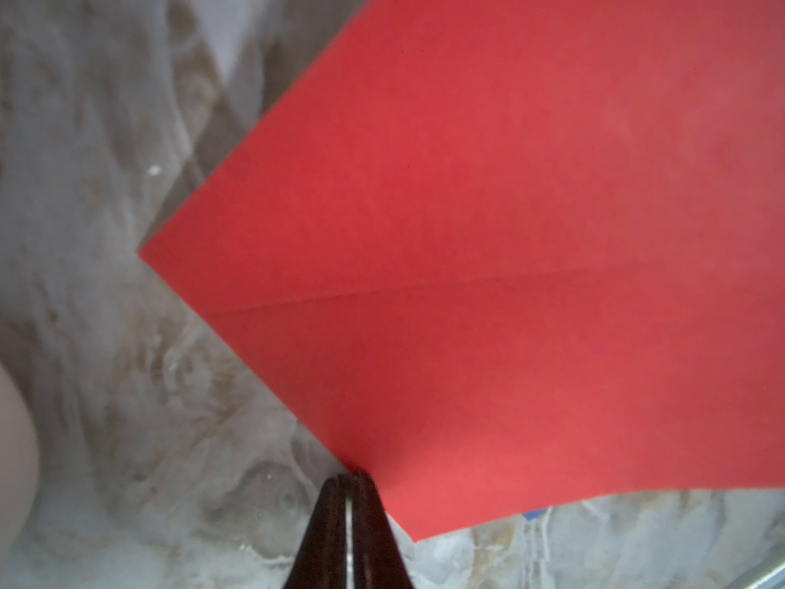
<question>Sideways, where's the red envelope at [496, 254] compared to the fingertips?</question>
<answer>3.1 cm right, more or less.</answer>
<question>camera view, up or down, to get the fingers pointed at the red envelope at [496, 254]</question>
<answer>Up, toward the red envelope at [496, 254].</answer>
